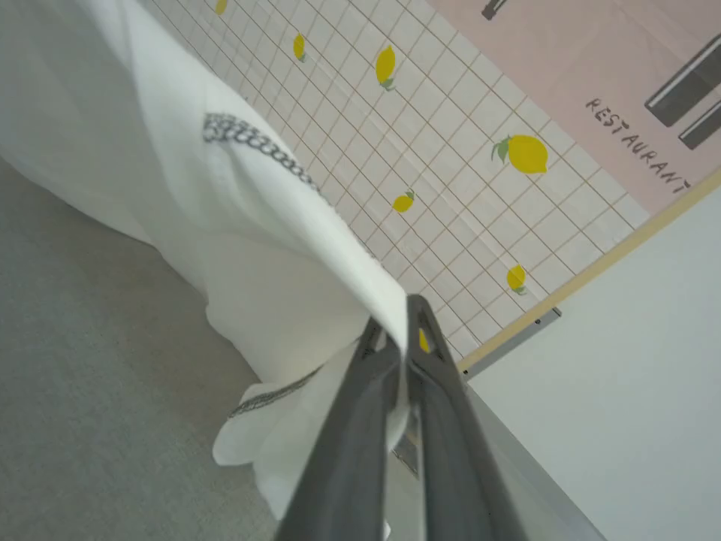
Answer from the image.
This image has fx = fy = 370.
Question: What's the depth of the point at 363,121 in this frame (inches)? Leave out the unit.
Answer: 25.8

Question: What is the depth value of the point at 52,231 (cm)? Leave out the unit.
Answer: 27.9

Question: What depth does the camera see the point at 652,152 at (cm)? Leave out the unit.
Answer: 45.0

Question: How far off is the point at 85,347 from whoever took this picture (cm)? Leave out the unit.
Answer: 23.7

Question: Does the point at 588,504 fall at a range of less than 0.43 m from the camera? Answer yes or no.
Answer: No.

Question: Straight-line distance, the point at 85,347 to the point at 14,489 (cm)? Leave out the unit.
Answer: 8.4

